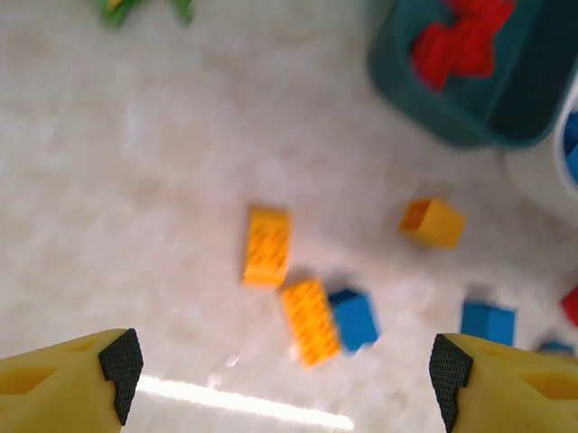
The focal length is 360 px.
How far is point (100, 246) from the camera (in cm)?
25.7
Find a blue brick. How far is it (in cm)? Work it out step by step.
Pixel: (349, 306)
Edges: (346, 288), (361, 344)
Apparent size = √((361 - 346)² + (344 - 288)²) = 58 px
Physical size ≈ 4.7 cm
Distance from the camera = focal length × physical size / apparent size = 360 × 4.7 / 58 = 29.2 cm
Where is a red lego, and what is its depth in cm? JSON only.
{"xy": [571, 299], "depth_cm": 36.7}
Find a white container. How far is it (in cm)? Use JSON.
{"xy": [538, 170], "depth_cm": 30.8}
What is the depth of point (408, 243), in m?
0.325
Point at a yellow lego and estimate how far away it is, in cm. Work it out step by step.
Pixel: (305, 304)
Edges: (299, 284), (325, 360)
Apparent size = √((325 - 299)² + (360 - 284)²) = 80 px
Physical size ≈ 6.5 cm
Distance from the camera = focal length × physical size / apparent size = 360 × 6.5 / 80 = 29.2 cm
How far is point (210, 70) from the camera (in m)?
0.280
